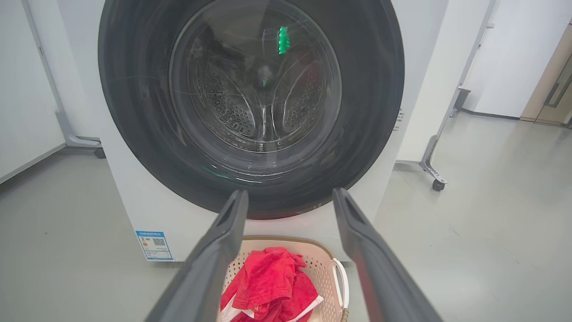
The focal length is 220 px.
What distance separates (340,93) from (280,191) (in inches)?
8.21

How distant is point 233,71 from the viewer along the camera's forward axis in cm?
39.8

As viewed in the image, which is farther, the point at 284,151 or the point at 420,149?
the point at 420,149

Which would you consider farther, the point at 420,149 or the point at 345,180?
the point at 420,149

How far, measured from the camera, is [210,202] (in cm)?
43.2

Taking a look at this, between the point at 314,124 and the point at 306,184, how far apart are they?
11.5 centimetres

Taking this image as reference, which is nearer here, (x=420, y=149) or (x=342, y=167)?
(x=342, y=167)

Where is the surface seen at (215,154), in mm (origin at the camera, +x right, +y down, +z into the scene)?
(-141, -32, 425)

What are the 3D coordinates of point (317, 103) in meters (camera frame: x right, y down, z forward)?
(0.056, -0.125, 0.401)

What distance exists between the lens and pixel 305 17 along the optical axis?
1.046 ft

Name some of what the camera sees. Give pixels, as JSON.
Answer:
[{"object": "dimpled steel drum", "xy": [232, 116]}]

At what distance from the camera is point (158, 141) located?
1.246 ft

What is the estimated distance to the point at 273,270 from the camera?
1.358 feet

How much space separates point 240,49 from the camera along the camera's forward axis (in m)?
0.376

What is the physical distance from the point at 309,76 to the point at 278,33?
0.278 ft

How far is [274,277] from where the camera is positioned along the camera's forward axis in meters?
0.408

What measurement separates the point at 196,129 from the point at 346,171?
29.1 cm

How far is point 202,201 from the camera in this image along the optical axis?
430 millimetres
